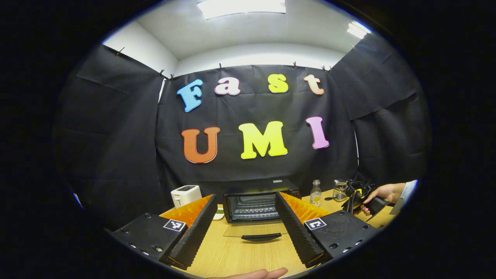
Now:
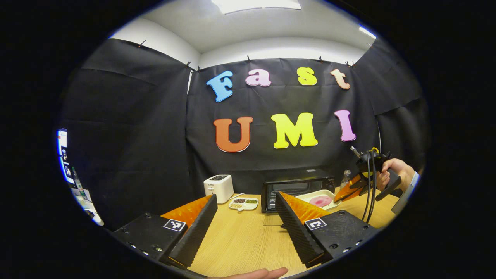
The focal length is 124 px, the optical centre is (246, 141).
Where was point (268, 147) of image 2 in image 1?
[235, 157]
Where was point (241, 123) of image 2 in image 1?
[208, 134]
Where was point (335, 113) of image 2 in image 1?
[307, 120]
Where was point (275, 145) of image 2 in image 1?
[242, 156]
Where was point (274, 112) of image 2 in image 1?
[241, 122]
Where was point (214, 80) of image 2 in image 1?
[184, 89]
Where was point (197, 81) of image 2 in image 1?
[168, 90]
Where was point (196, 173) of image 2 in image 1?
[167, 183]
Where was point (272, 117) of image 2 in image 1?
[240, 126]
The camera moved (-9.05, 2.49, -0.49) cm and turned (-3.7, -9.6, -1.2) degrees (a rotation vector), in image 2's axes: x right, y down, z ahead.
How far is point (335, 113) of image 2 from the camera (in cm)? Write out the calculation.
Same point in image 1: (307, 120)
Lens distortion: too large to triangulate
Depth ≈ 74.6 cm
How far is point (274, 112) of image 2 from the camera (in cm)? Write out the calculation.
Same point in image 1: (241, 122)
Lens distortion: too large to triangulate
Depth ≈ 86.7 cm
